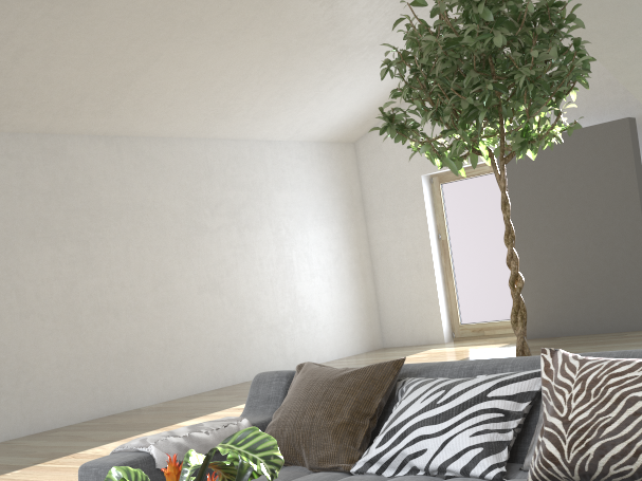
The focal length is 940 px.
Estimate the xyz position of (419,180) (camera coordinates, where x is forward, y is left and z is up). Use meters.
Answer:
(11.98, -1.25, 0.76)

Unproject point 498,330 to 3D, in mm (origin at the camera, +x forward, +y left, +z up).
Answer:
(11551, -2202, -1115)

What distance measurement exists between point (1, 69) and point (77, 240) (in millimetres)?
1936

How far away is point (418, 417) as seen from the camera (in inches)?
107

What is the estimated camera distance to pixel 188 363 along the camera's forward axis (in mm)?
9964

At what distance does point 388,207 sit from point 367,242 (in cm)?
57

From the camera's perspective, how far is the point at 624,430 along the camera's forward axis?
215 centimetres

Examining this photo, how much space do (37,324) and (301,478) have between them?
20.9ft

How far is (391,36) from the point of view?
10.3 m

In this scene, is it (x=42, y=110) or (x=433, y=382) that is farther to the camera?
(x=42, y=110)

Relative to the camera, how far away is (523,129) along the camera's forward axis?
10.2 ft

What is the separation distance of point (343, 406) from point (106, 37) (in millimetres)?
5867

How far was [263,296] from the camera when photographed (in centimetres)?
1094

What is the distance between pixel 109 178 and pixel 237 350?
241 centimetres

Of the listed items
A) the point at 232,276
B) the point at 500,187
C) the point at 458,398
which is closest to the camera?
the point at 458,398

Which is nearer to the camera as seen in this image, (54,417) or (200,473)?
(200,473)

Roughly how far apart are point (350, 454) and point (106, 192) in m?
7.07

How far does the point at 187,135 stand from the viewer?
10.4 m

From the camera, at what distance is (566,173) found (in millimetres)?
10318

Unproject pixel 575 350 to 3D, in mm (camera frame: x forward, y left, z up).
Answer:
(8893, -2438, -1052)

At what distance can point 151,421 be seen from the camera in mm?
8177

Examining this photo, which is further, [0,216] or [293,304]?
[293,304]

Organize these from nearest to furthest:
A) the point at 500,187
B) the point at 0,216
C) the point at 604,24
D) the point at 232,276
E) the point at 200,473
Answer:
the point at 200,473 → the point at 500,187 → the point at 604,24 → the point at 0,216 → the point at 232,276
